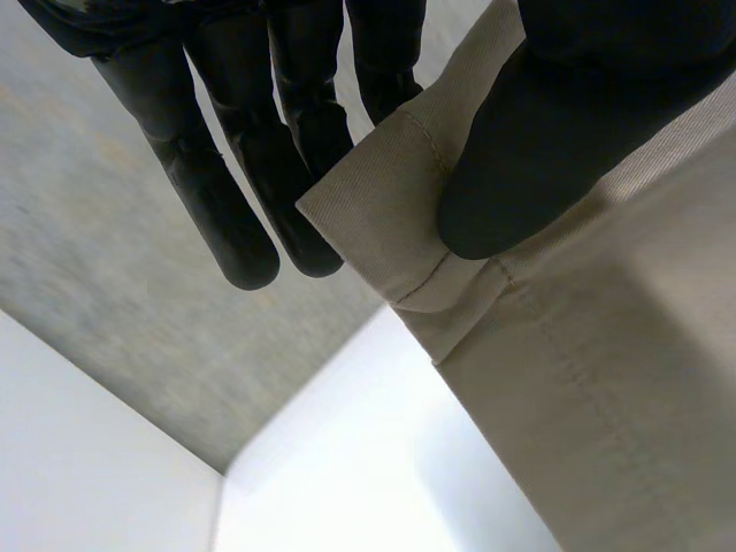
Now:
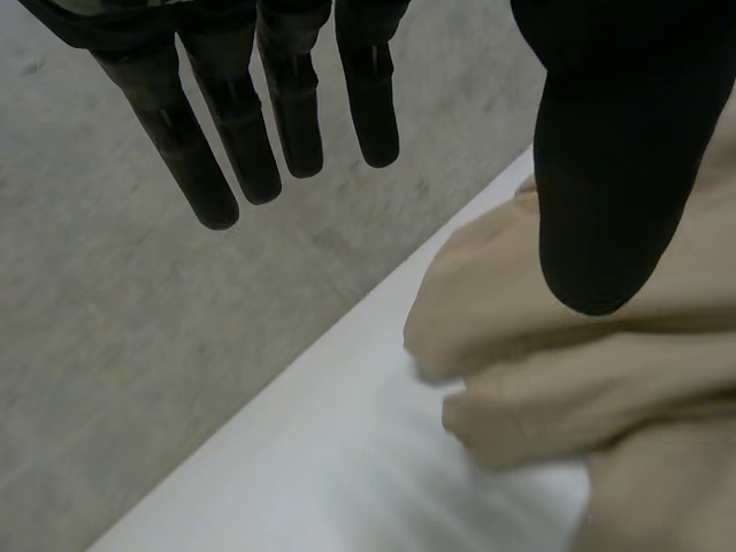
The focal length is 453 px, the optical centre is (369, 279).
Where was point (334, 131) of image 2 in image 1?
[435, 55]
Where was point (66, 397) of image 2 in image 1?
[232, 314]
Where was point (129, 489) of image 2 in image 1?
[286, 385]
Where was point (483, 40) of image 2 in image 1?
out of view
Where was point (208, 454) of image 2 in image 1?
[347, 358]
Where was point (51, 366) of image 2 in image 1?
[219, 290]
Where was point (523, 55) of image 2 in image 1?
out of view
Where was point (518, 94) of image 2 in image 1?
out of view
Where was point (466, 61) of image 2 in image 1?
out of view
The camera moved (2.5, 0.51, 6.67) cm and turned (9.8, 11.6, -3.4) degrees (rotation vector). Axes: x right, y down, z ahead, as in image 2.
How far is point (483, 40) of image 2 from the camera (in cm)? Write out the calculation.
In image 1: out of view, so can't triangulate
Estimated depth ≈ 78.3 cm
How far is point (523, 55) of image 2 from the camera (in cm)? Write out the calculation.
In image 1: out of view, so can't triangulate
Estimated depth ≈ 82.0 cm
